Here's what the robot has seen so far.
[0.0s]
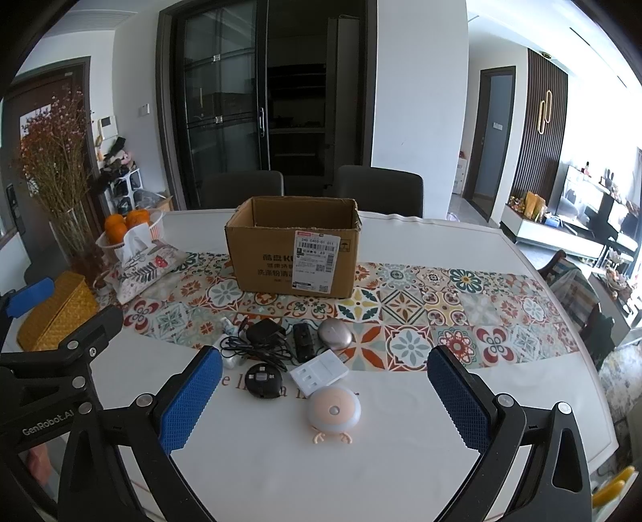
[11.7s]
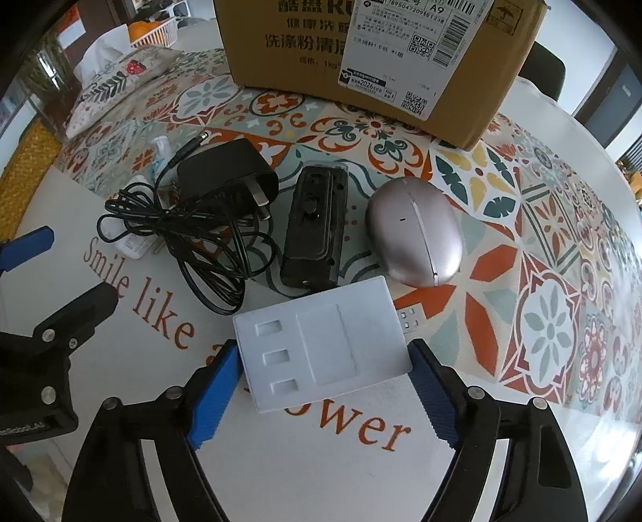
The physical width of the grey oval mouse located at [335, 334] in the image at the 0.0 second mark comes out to 59 millimetres.
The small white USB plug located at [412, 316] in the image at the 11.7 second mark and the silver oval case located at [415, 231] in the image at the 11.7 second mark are 46 millimetres apart.
